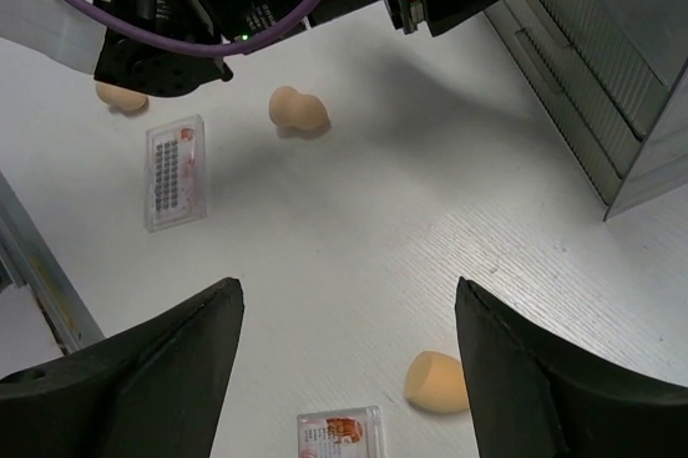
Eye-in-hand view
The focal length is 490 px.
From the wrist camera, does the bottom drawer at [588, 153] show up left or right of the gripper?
right

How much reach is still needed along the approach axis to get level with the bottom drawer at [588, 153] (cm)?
20.0 cm

